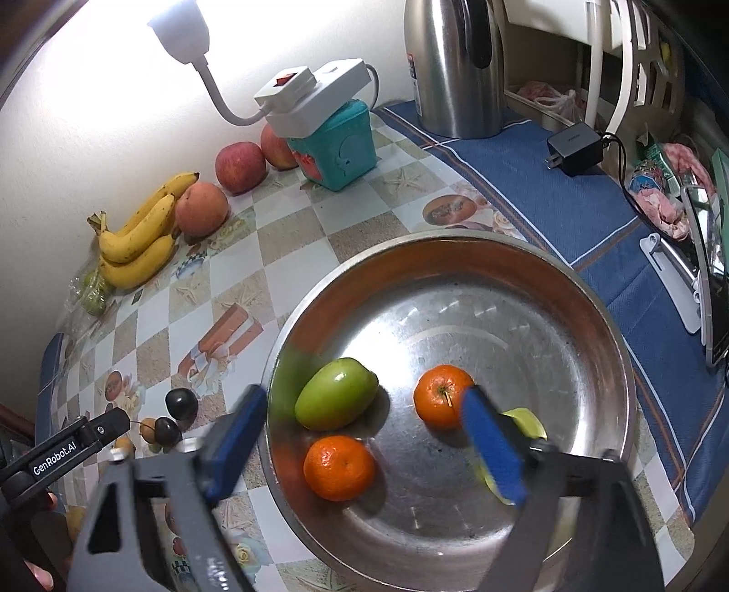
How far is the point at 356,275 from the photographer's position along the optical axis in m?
0.191

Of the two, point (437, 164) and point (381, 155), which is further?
point (381, 155)

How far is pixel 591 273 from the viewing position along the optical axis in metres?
0.175

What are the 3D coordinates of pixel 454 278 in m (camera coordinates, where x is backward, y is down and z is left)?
(-0.195, -0.025, -0.066)

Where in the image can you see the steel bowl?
[605,346]

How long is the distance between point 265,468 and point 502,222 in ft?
0.853

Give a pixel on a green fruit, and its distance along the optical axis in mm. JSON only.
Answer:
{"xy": [335, 395], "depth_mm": 150}

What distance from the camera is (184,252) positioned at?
312 mm

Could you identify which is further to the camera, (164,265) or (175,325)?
(164,265)

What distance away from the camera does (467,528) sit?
12.2 cm

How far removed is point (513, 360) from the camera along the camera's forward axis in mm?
165

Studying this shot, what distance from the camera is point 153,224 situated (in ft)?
0.909

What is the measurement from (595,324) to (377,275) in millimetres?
156

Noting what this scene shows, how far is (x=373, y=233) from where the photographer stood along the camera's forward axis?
0.789ft

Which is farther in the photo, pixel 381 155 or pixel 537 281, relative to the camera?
pixel 381 155

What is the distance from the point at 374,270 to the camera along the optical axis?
0.193m

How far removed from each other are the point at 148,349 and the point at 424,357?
0.960 ft

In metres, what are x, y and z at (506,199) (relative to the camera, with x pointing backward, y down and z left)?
(-0.229, -0.110, -0.139)

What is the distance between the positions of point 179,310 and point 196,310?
0.029 metres
